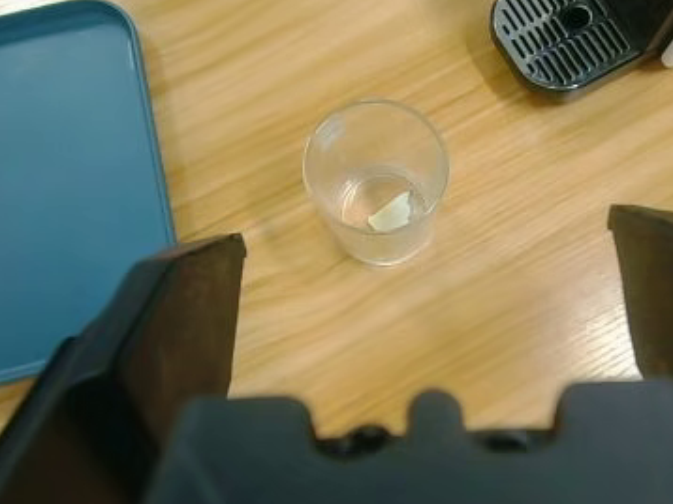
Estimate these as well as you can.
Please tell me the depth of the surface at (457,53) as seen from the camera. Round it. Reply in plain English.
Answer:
Along the camera's viewing axis, the surface at (457,53) is 38 centimetres out.
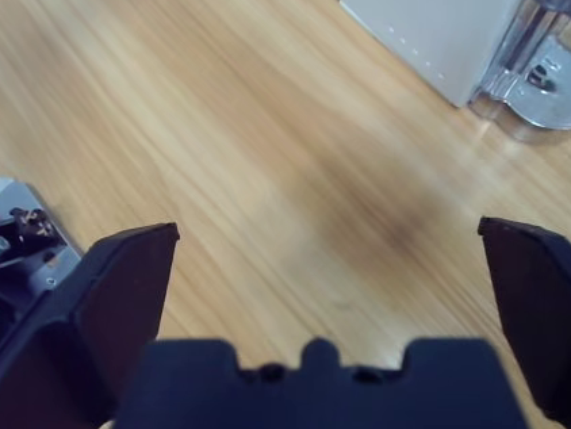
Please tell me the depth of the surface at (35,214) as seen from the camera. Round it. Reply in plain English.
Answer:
Along the camera's viewing axis, the surface at (35,214) is 29 centimetres out.
